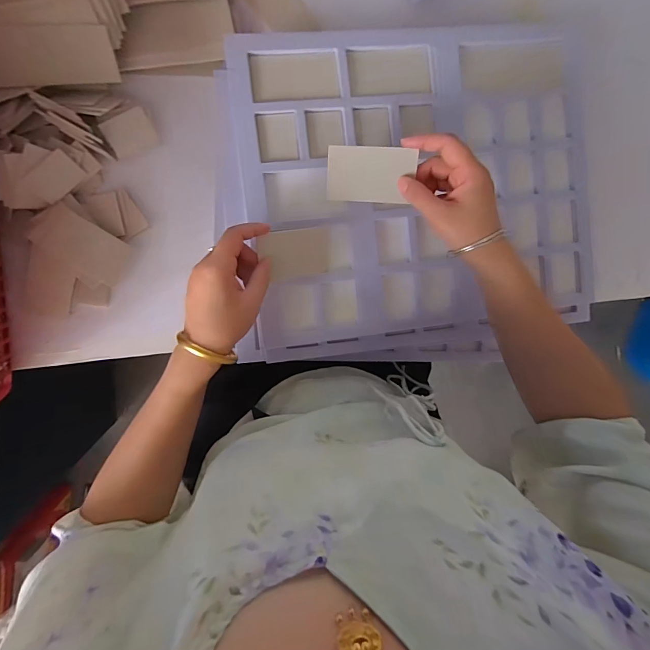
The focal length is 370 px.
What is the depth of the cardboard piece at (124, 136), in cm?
44.1
